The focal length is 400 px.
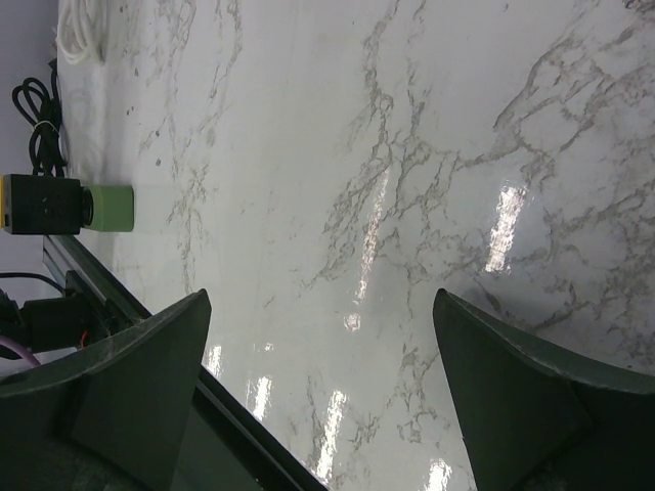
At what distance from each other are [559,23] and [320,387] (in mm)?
185

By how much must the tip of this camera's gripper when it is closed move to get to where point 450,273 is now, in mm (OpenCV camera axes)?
(51, -10, 7)

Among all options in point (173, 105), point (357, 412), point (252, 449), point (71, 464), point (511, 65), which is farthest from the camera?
point (173, 105)

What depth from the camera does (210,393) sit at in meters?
0.30

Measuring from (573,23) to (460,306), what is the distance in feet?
0.31

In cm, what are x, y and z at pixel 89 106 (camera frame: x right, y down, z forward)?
(-29.5, -17.4, 49.4)

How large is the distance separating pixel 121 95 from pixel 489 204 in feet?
1.34

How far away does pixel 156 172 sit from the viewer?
354mm

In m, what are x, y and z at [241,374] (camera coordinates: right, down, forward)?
(-0.056, 0.085, 0.265)

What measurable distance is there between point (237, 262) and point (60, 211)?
0.26 metres

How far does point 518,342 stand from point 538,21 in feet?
0.35

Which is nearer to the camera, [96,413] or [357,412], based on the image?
[96,413]

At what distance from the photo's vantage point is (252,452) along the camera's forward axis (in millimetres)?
264

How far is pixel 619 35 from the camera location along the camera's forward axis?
0.12 metres

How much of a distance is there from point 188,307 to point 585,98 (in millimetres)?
140

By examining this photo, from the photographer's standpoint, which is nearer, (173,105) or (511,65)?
(511,65)

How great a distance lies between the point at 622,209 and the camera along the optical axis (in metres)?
0.12

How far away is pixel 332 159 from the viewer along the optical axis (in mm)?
200

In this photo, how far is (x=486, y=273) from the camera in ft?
0.48

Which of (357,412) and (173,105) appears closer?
(357,412)

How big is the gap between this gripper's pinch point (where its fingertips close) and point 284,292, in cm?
8.4

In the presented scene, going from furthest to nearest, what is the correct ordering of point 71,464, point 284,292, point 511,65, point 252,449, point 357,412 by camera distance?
point 252,449, point 284,292, point 357,412, point 511,65, point 71,464

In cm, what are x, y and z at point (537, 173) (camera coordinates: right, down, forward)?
(7.1, -2.4, 13.2)

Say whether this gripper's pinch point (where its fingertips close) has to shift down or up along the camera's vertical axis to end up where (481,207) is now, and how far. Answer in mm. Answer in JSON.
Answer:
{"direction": "up", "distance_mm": 35}

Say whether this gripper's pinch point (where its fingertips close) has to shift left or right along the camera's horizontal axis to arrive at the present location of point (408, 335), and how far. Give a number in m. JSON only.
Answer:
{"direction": "right", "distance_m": 0.037}

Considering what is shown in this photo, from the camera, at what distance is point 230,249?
26.9 centimetres

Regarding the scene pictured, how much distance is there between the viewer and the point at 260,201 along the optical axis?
0.798ft
